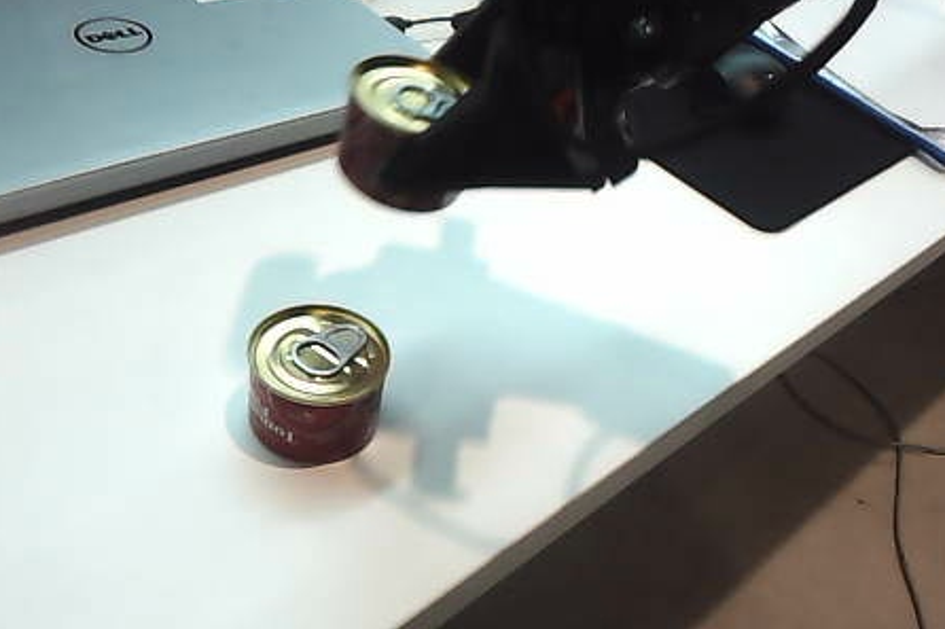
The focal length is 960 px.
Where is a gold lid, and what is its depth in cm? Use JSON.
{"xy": [318, 382], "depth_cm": 36.1}
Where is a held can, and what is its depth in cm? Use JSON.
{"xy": [393, 115], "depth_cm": 34.9}
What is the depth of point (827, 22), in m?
0.783
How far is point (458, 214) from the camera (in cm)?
51.8
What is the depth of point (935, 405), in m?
1.786
